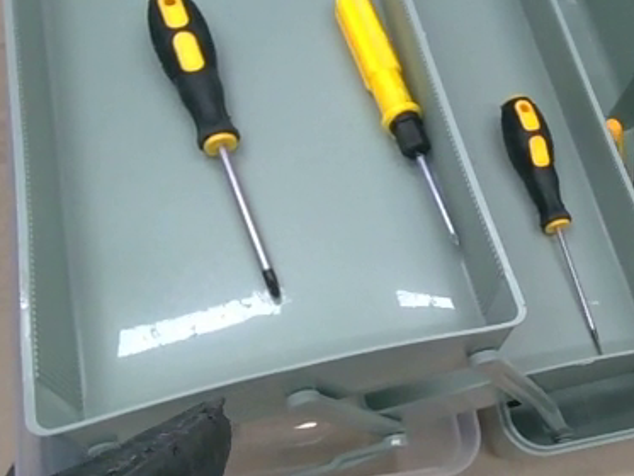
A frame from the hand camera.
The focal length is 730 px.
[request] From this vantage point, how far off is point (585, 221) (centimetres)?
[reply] 39.9
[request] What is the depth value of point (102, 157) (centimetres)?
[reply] 33.7
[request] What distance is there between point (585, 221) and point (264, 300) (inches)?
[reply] 7.9
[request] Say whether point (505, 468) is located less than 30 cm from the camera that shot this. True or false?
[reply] False.
